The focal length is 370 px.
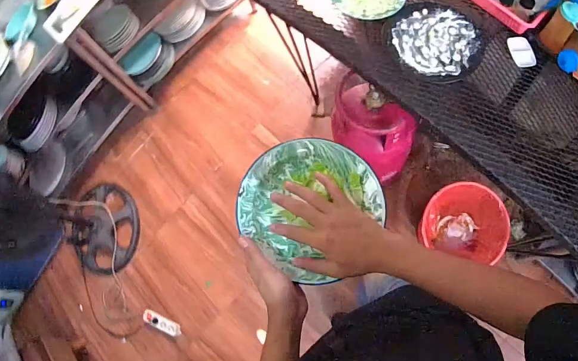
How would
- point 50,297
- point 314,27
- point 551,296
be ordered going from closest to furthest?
point 551,296
point 314,27
point 50,297

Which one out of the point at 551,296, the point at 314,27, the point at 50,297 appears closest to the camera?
the point at 551,296

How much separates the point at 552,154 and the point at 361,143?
23.47 inches

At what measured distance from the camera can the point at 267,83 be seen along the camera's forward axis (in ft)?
5.759

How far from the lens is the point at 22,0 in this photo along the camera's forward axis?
1.243 meters

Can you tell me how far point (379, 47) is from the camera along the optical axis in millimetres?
883

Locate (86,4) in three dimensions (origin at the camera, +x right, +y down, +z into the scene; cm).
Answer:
(-84.5, -69.0, 120.6)

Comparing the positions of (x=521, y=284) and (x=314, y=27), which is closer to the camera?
(x=521, y=284)

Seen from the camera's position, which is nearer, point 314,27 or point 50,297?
point 314,27

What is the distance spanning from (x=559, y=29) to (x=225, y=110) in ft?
4.999

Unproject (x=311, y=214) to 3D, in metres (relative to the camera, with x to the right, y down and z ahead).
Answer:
(0.030, 0.044, 0.481)

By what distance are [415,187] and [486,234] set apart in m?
0.404

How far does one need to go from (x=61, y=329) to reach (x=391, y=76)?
2016 millimetres

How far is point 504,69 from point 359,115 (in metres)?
0.478

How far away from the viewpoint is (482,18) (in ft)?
2.718

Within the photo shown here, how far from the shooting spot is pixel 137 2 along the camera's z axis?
5.221ft

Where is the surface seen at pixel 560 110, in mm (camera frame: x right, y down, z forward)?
(706, -177, 757)

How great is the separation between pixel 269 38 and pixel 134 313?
1560 millimetres

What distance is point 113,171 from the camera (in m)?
1.855

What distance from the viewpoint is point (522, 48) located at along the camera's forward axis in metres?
0.790

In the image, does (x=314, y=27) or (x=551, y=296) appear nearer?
(x=551, y=296)

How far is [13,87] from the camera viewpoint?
1190 mm

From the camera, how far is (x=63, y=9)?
49.46 inches
